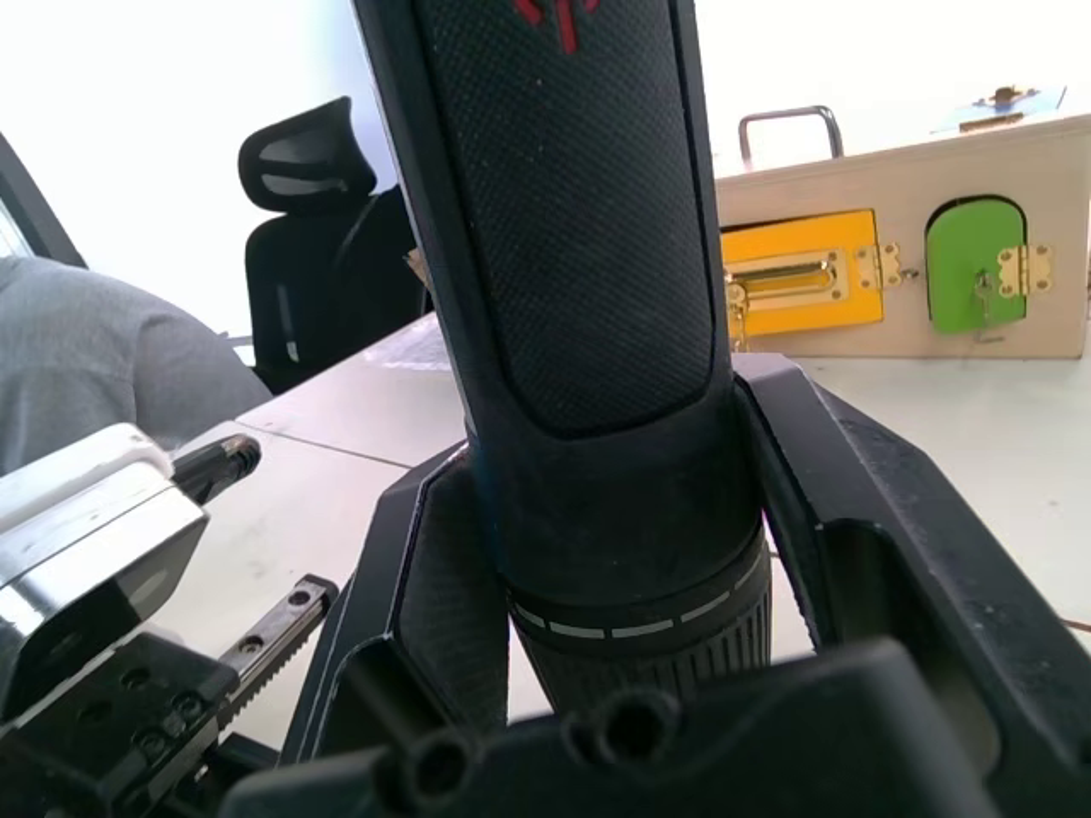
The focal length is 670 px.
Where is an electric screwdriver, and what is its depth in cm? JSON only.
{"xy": [548, 126], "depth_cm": 6.0}
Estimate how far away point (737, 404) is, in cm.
7.7
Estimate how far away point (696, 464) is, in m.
0.07
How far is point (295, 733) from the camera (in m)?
0.06
